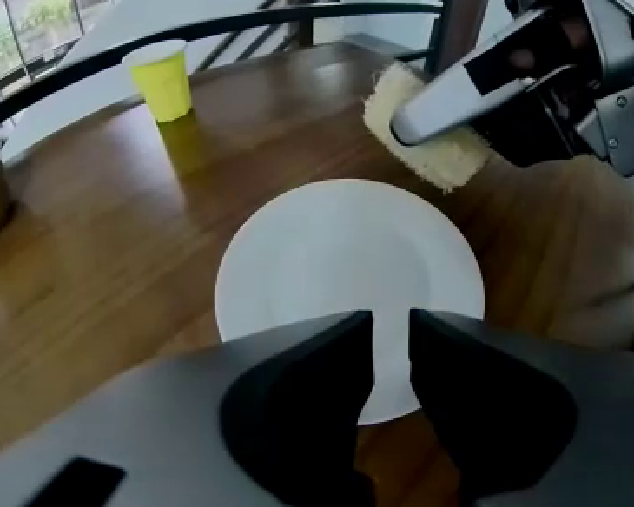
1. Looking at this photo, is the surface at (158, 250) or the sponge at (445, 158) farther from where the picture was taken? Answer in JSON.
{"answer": "surface at (158, 250)"}
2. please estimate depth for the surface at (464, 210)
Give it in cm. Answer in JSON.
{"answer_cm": 18.6}
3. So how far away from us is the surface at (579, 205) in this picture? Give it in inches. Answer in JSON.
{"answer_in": 6.9}
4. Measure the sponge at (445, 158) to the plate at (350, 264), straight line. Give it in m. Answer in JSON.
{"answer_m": 0.091}
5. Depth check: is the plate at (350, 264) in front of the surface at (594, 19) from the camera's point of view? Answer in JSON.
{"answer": false}
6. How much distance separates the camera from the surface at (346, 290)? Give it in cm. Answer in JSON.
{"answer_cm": 16.0}
